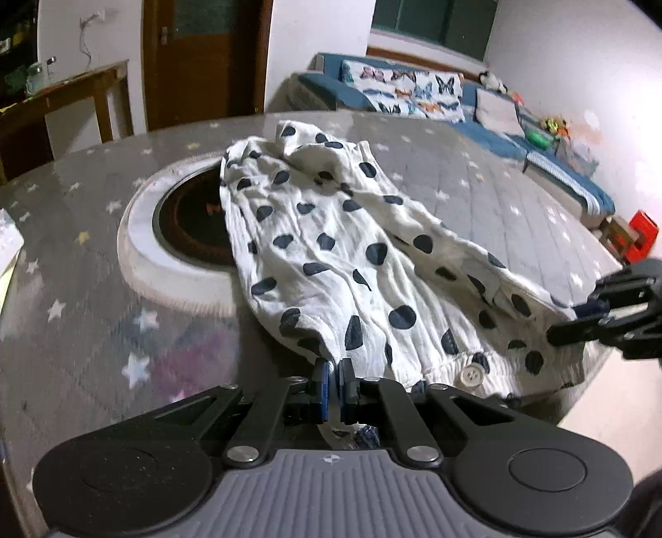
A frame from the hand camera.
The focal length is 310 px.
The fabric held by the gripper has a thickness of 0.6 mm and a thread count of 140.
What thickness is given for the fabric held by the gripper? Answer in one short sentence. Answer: The fabric's thickness is 0.6 mm.
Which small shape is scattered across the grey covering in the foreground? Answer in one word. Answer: Stars
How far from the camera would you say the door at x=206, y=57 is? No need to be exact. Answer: 1606 millimeters
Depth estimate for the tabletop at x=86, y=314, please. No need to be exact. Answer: 196 millimeters
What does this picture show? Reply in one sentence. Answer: A black gripper holds the edge of a white garment with dark dots that lies on a covered table in a room with a blue sofa and a wooden door.
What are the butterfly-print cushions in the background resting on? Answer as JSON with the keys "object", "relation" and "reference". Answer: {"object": "butterfly-print cushions", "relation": "on", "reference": "blue sofa"}
